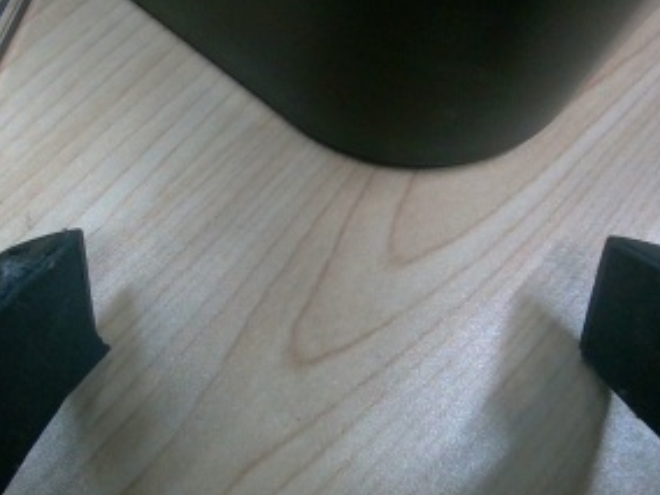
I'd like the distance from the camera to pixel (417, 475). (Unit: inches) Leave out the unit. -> 3.5
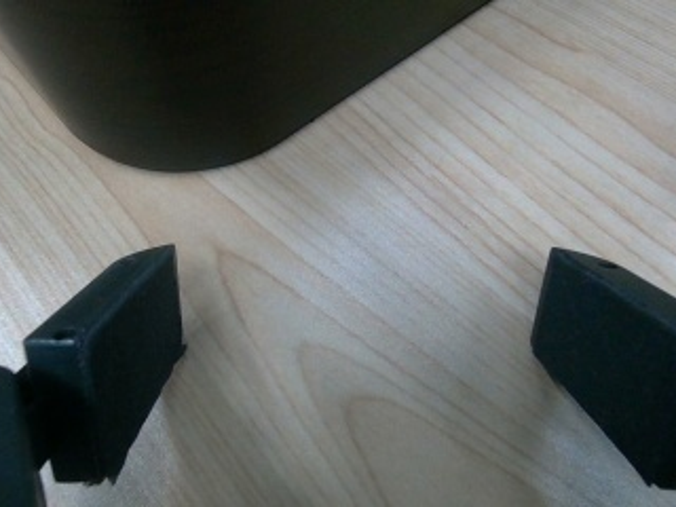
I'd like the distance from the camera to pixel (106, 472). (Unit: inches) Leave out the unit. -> 2.4
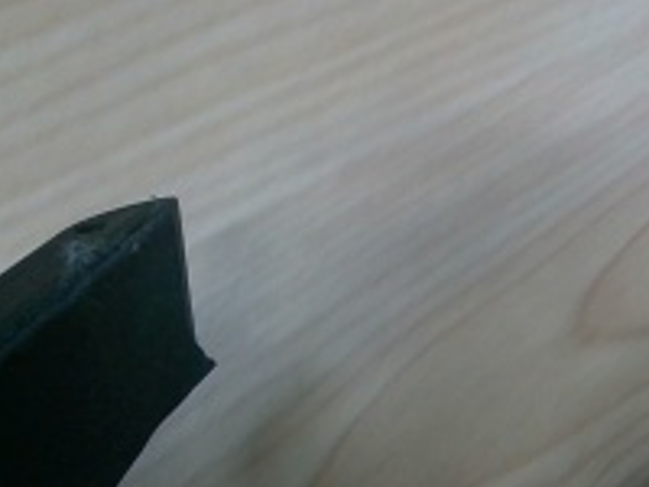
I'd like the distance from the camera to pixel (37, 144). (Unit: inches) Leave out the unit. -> 5.7
